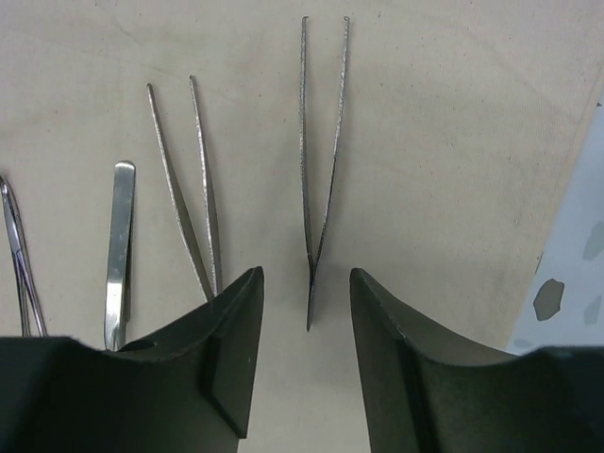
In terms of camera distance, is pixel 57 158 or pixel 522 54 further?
pixel 57 158

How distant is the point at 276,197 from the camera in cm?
16.8

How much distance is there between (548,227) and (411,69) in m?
0.090

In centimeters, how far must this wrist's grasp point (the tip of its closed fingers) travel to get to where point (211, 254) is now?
5.2

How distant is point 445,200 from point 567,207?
0.052m

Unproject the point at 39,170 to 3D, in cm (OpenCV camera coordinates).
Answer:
(-13.1, -3.0, 17.7)

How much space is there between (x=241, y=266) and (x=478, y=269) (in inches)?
4.30

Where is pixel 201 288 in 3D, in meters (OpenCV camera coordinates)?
(-0.053, 0.027, 0.180)

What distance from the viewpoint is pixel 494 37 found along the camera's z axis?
0.468 feet

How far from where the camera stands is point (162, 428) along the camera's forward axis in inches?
2.20

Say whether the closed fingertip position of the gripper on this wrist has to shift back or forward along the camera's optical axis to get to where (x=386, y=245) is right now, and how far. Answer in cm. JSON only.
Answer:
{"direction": "forward", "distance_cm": 1.9}

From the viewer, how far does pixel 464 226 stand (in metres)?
0.162

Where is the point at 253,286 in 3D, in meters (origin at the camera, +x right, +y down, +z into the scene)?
(-0.018, 0.018, 0.121)

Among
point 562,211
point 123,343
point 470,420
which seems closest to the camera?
point 470,420

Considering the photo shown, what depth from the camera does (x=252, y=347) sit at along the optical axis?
117mm

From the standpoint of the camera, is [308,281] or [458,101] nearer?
[458,101]

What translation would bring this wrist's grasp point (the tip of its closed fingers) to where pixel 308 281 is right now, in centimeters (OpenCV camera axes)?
(0.1, 0.5, 2.7)

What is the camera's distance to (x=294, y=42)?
0.151m

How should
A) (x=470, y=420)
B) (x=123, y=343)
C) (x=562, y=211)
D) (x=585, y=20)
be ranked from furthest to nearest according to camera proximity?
(x=123, y=343) → (x=562, y=211) → (x=585, y=20) → (x=470, y=420)

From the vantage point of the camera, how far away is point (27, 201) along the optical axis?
0.182 meters

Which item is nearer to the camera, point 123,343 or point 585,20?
point 585,20

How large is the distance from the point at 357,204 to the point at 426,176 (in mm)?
32

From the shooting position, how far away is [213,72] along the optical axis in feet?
0.517

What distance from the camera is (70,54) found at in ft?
0.531

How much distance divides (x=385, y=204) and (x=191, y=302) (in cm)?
10.7

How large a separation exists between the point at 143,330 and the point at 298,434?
0.325 feet

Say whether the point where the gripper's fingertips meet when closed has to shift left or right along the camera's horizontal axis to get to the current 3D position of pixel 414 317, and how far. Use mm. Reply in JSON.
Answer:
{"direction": "right", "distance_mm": 28}
